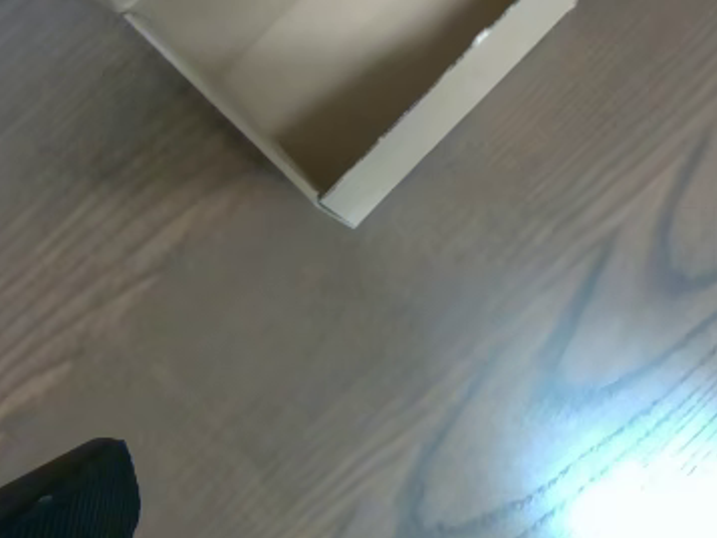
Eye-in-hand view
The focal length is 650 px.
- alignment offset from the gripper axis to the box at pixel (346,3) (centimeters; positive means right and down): -5.1, -2.9
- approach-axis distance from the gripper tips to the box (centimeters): 36.2
